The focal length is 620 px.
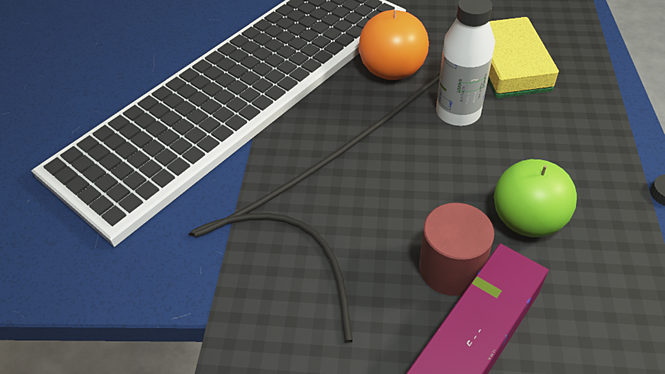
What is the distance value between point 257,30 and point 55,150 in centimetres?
26.1

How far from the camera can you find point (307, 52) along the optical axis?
691mm

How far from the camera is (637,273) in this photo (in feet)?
1.686

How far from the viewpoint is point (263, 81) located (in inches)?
26.09

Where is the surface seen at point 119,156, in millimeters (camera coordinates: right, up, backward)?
(-210, 30, -605)

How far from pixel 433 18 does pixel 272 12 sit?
0.194 meters

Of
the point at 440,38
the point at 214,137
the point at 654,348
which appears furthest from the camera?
the point at 440,38

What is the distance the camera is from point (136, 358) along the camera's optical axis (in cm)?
147.3

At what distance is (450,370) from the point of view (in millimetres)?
427

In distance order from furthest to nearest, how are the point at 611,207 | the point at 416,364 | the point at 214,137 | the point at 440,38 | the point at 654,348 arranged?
the point at 440,38 > the point at 214,137 > the point at 611,207 > the point at 654,348 > the point at 416,364

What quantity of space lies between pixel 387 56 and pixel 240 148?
6.97 inches

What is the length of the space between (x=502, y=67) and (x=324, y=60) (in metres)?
0.191

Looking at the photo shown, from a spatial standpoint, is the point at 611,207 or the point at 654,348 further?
the point at 611,207

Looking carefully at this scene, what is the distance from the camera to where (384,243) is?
544 mm

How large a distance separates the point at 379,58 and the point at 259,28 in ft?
0.551

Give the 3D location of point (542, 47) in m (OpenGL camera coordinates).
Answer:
(0.225, 0.150, -0.661)

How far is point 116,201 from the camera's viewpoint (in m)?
0.566

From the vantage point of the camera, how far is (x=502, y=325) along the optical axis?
447mm

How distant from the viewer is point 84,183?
58.0cm

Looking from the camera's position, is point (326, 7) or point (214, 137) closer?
point (214, 137)

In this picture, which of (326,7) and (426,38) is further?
(326,7)

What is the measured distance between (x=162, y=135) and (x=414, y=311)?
305 mm

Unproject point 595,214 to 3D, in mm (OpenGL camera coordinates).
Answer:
(237, -24, -554)
